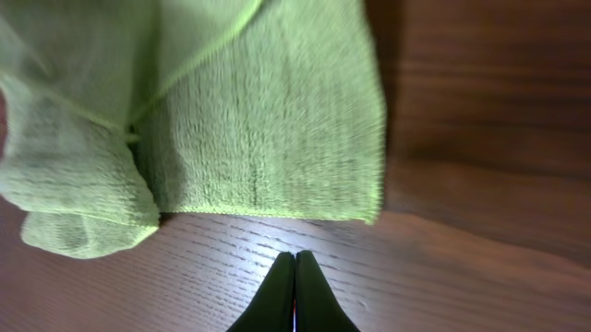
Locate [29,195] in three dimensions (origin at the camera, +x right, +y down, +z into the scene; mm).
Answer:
(-146, 17, 164)

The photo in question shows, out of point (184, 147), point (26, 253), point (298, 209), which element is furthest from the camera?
point (26, 253)

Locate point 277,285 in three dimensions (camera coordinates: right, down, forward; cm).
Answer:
(-0.4, 2.8, 6.9)

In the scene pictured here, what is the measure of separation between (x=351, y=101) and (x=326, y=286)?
8.8 centimetres

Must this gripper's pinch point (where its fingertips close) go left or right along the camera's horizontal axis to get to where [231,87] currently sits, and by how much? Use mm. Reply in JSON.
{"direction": "left", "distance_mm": 31}

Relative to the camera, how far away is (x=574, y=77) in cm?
11.1

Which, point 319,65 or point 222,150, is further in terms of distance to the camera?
point 222,150

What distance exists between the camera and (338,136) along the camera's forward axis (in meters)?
0.137

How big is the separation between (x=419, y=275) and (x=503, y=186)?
52 millimetres

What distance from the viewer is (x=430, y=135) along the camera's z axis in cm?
12.9

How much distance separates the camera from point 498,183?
0.400 feet

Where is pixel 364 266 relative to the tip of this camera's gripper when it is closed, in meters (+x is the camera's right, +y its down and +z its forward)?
(0.035, 0.014, 0.049)

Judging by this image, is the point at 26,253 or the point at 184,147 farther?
the point at 26,253

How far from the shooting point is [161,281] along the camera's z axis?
188 millimetres

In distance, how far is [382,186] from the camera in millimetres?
137

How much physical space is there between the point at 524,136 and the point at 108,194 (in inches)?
7.67

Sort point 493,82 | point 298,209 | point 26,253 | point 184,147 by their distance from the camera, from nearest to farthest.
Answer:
point 493,82, point 298,209, point 184,147, point 26,253

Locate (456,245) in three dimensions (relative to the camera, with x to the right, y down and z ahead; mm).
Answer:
(71, 35, 129)

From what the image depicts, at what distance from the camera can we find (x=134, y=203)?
159 millimetres

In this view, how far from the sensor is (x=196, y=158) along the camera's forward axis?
0.168m

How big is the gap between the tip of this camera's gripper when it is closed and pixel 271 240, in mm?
65

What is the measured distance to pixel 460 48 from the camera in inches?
4.81

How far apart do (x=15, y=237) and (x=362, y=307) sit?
0.271 m

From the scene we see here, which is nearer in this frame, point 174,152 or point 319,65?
point 319,65

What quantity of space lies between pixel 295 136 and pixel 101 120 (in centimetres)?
10.1

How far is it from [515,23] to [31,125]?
0.238 m

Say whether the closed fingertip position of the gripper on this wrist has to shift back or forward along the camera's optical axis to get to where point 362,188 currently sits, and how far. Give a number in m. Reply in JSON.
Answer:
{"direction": "forward", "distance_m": 0.042}
